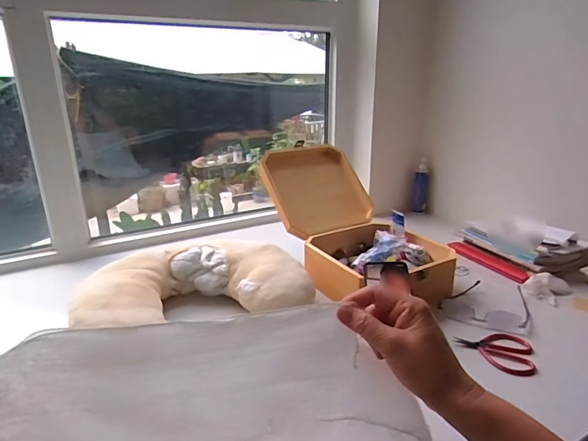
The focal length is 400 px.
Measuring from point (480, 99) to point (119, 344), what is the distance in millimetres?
1150

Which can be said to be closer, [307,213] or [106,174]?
[307,213]

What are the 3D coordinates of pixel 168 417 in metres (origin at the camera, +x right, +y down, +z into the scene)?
(-0.108, 0.171, 0.348)

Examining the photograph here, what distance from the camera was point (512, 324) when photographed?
68.4 centimetres

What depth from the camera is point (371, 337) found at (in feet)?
1.176

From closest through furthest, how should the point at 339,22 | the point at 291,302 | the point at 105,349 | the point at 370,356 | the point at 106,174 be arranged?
the point at 105,349 < the point at 370,356 < the point at 291,302 < the point at 339,22 < the point at 106,174

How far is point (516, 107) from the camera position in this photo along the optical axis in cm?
108.0

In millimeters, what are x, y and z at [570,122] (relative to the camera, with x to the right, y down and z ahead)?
(656, -231, 954)

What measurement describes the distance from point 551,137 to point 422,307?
35.82 inches

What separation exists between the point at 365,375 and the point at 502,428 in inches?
4.63

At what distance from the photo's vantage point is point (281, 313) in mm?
372

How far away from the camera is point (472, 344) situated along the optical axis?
2.142ft

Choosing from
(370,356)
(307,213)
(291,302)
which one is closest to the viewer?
(370,356)

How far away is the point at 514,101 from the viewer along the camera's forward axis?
106.5cm

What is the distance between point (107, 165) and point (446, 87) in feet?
4.419

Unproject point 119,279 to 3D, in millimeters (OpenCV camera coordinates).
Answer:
(-300, 101, 691)

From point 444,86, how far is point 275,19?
57.7cm

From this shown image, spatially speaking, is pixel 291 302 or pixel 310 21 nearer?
pixel 291 302

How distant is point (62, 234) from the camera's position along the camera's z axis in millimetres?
953

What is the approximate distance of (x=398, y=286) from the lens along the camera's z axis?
2.203 ft

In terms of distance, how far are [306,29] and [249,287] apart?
91.2 centimetres

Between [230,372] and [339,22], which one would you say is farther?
[339,22]

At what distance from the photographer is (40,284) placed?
1.145 meters
